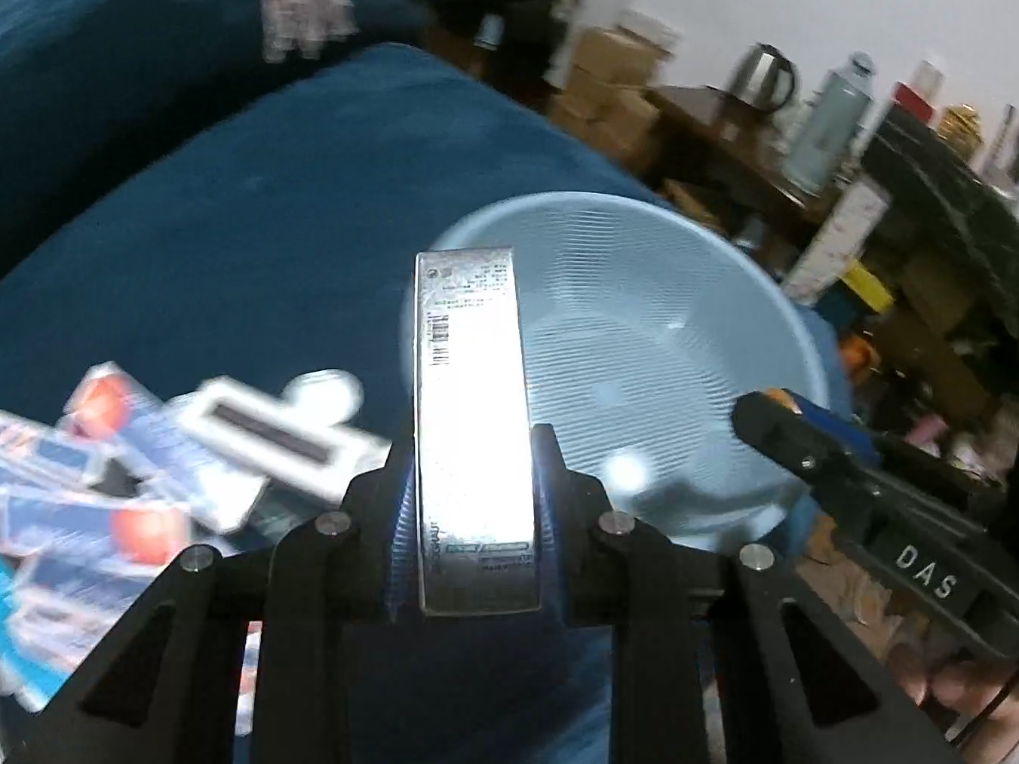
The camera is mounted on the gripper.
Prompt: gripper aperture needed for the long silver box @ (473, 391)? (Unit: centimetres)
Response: 2.8 cm.

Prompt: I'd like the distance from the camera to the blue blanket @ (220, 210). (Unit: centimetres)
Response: 40.3 cm.

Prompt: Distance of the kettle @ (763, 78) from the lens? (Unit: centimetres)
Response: 104.2 cm.

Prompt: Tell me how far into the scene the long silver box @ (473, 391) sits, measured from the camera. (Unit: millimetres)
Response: 114 mm.

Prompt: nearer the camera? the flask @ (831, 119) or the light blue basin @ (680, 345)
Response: The light blue basin.

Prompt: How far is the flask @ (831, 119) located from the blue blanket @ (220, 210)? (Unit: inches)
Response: 44.4 in.

